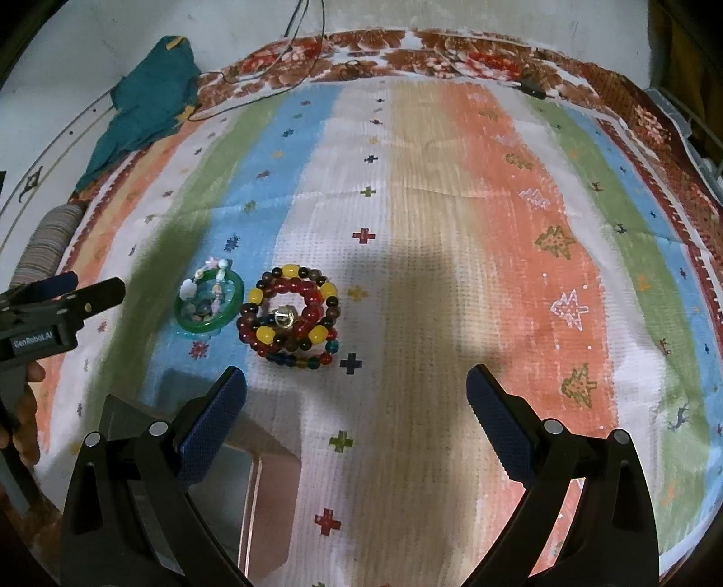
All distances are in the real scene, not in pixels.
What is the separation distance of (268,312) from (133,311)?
0.187 metres

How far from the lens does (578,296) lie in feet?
0.646

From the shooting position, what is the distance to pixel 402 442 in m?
0.163

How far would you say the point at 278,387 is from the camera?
197 mm

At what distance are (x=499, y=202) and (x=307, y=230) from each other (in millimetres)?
199

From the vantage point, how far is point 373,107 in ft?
1.295

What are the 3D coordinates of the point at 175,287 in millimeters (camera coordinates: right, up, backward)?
(-203, 8, -256)

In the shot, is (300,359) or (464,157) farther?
(464,157)

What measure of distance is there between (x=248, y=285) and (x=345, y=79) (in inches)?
21.74

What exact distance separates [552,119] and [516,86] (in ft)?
0.520

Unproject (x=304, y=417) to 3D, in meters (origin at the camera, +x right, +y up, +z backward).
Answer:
(-0.040, -0.087, -0.182)

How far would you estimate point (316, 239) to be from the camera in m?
0.254

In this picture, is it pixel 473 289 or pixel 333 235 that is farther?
pixel 333 235

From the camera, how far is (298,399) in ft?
0.622

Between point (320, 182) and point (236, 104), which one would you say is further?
point (236, 104)

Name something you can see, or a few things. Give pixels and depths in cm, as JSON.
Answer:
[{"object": "striped woven cloth", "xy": [452, 203], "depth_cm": 25.7}]

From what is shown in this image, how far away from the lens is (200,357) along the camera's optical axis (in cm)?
21.5

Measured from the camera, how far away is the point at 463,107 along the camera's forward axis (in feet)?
1.228
